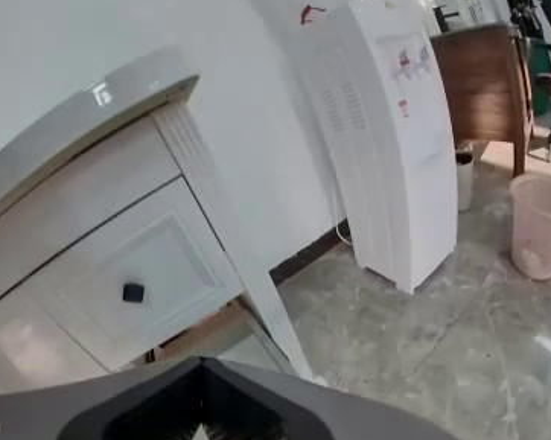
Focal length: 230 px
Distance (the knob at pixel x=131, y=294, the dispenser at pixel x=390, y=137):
67.5 centimetres
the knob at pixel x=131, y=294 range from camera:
27.9 centimetres
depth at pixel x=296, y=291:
100.0 centimetres
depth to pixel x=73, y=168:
22.1 centimetres
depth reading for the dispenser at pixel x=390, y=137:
58.9 centimetres
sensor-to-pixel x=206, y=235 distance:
33.8 centimetres
